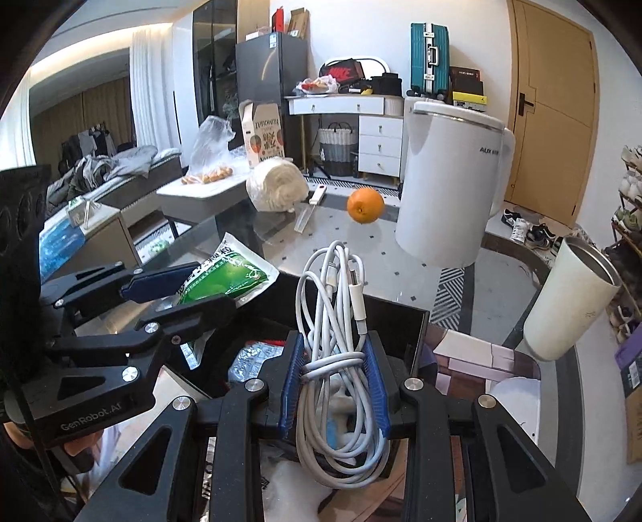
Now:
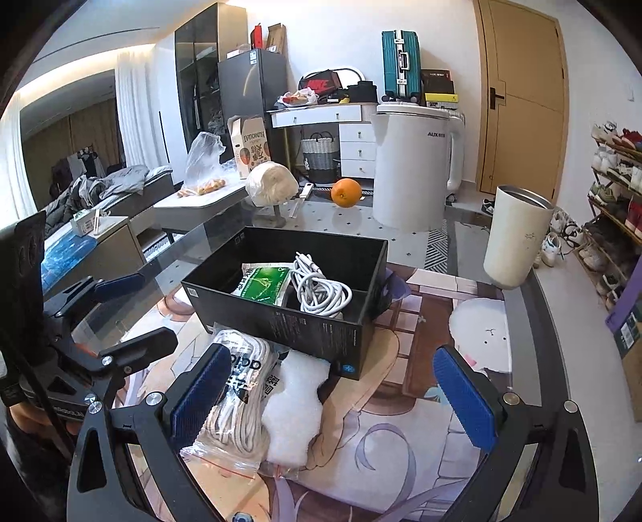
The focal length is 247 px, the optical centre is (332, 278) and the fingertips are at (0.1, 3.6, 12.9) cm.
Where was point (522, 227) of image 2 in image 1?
[583, 303]
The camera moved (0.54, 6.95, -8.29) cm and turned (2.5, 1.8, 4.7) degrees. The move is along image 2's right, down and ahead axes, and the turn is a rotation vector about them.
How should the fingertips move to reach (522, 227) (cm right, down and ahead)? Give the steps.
Same point in image 1: (583, 303)
Lens distortion: too large to triangulate
Estimated depth ≈ 22.2 cm
Right of the camera ≈ 22.2 cm
Down from the camera ≈ -5.9 cm
Offset = (right, down, depth) − fingertips = (22.2, -5.9, 22.2) − (0.1, 3.6, 12.9) = (22.1, -9.5, 9.3) cm
Between the fingers? no
